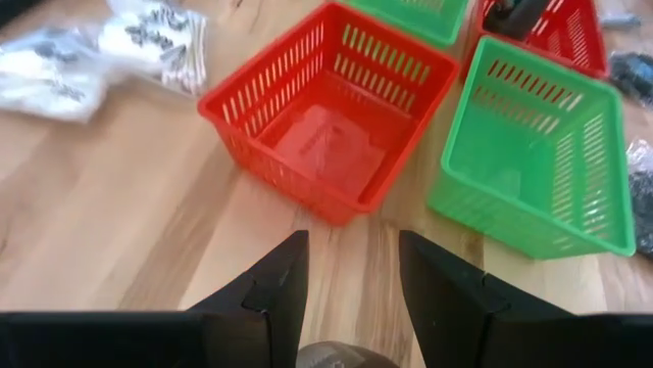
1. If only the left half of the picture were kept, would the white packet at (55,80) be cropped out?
No.
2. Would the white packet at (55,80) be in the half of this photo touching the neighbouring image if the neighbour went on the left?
Yes.
